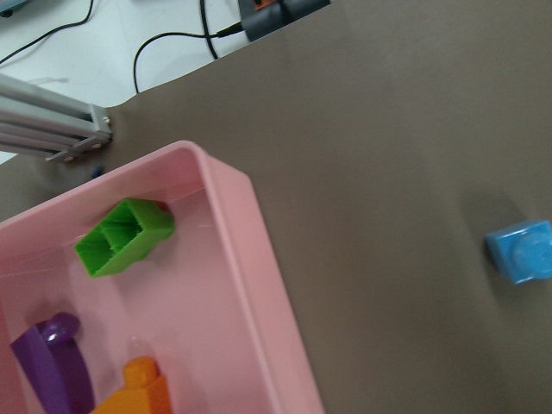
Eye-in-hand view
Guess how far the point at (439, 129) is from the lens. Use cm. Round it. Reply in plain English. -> The distance between the lens and the point at (439, 129) is 30 centimeters.
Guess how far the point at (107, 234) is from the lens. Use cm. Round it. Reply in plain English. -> The distance between the lens and the point at (107, 234) is 32 centimeters.
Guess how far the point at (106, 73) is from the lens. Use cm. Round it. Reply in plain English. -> The distance between the lens and the point at (106, 73) is 51 centimeters.
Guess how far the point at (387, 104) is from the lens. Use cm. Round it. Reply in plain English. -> The distance between the lens and the point at (387, 104) is 31 centimeters.
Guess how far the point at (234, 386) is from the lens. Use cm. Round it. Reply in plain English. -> The distance between the lens and the point at (234, 386) is 34 centimeters.
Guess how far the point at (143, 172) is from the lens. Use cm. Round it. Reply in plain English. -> The distance between the lens and the point at (143, 172) is 27 centimeters.
